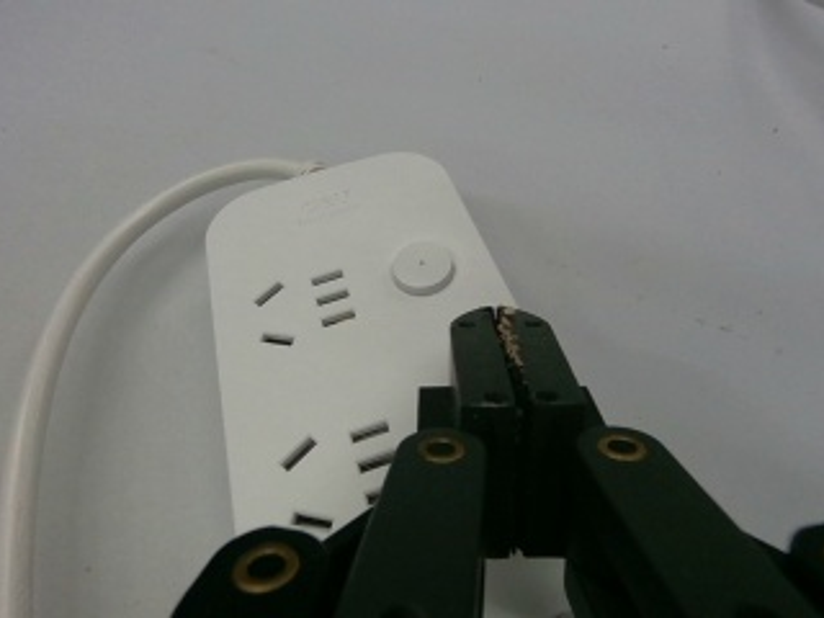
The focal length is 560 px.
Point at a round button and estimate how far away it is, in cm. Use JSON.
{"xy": [421, 269], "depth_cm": 13.1}
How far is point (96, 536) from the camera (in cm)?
13.3
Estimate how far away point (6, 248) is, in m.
0.19
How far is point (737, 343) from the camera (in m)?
0.15
